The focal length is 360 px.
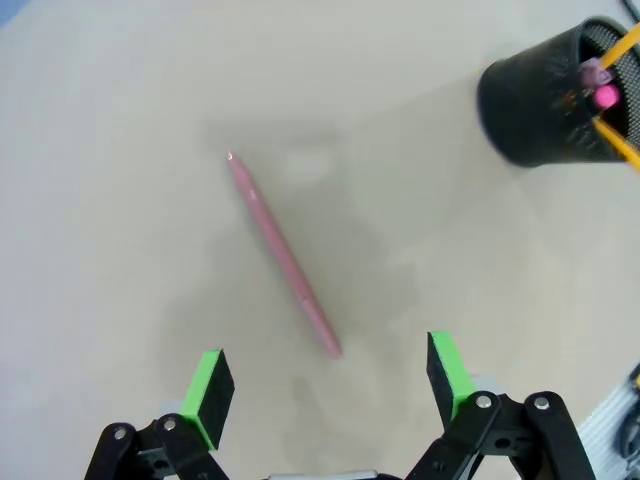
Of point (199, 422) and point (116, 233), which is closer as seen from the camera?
point (199, 422)

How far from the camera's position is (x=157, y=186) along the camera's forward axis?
0.203 metres

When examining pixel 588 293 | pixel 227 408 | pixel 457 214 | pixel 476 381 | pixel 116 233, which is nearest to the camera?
pixel 476 381

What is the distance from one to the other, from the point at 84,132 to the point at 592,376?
0.475m

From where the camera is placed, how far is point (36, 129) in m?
0.184

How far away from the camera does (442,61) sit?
21.4 cm

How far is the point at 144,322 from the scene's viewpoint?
0.215 metres

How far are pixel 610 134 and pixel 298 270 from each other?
7.46 inches

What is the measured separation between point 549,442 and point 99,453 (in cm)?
12.4

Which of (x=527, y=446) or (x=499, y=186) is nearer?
(x=527, y=446)

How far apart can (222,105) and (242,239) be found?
0.271 feet

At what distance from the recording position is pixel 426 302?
0.236 m

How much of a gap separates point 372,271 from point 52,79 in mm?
258

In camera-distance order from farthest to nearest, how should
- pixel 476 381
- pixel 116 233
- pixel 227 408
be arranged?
pixel 116 233 > pixel 227 408 > pixel 476 381

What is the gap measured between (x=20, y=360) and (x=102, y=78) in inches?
8.76

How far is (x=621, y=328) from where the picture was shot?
0.270 m

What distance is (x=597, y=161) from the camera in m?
0.155

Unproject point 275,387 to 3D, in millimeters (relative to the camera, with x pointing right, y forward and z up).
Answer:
(-32, 232, -94)

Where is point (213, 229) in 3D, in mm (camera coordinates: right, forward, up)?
(-66, 212, 12)

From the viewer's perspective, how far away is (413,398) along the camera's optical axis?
0.246 meters

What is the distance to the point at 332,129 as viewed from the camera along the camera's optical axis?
212 mm

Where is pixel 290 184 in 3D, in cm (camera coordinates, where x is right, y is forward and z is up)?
(-1.9, 21.4, 3.8)

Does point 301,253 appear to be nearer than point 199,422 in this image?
No
